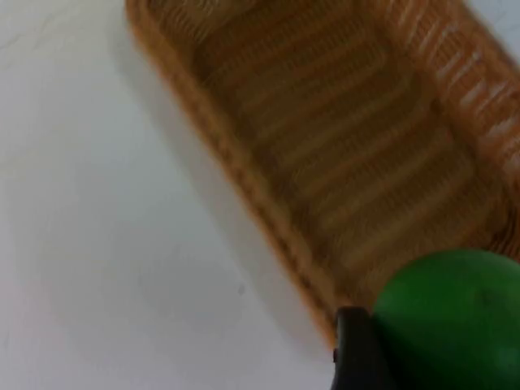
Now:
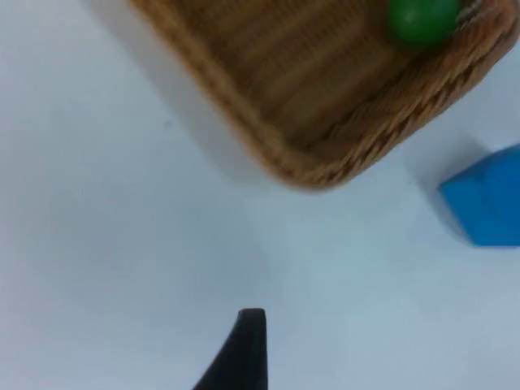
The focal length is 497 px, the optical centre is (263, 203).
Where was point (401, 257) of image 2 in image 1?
out of view
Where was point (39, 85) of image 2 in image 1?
[95, 278]
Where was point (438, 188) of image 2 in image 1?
out of view
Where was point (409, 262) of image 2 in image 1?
out of view
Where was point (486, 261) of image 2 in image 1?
out of view
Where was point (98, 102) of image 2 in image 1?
[150, 296]
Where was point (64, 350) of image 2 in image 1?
out of view
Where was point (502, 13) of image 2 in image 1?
out of view
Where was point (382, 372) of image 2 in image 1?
out of view
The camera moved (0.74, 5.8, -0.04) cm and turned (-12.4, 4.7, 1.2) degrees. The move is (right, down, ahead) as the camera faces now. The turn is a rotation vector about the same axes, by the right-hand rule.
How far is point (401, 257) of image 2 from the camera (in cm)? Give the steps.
Same point in image 1: out of view, so can't triangulate
Depth ≈ 33.0 cm
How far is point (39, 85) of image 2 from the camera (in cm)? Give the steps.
Same point in image 1: (95, 278)
Lens distortion: small
Corrected for the turn = (95, 278) rotated by (12.4, -4.7, -1.2) degrees = (51, 174)
Parallax in y = 174 - 85 = 89 px
Pixels from centre = 174 - 203 = -29 px
Depth = (focal length · move down - pixels from centre · move ahead) / parallax = (497 · 5.8 - (-29) · (-0.04)) / 89 = (2882.6 - 1.16) / 89 = 2881.44 / 89 = 32.4 cm
